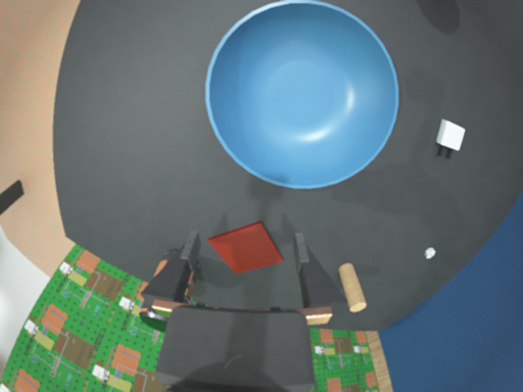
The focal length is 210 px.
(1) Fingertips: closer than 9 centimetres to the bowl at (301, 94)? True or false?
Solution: false
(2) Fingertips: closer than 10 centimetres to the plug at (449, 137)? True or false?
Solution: false
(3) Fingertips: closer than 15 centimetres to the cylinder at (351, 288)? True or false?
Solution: false
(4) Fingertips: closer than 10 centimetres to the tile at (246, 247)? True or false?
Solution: false
